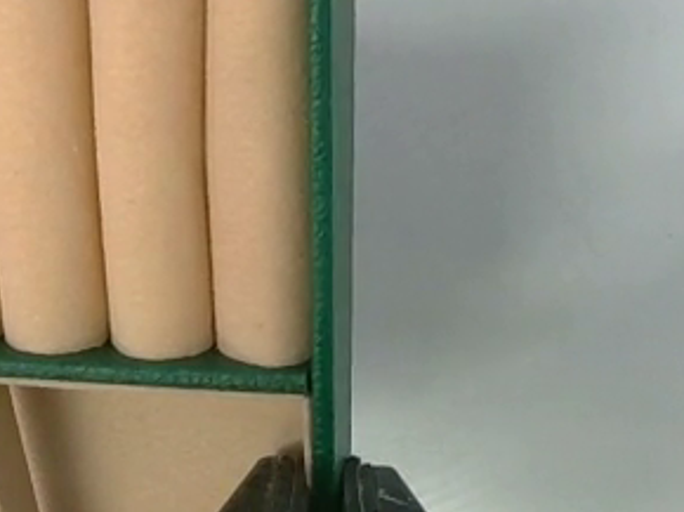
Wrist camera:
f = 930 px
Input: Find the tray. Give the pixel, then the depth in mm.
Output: (329, 97), 113 millimeters
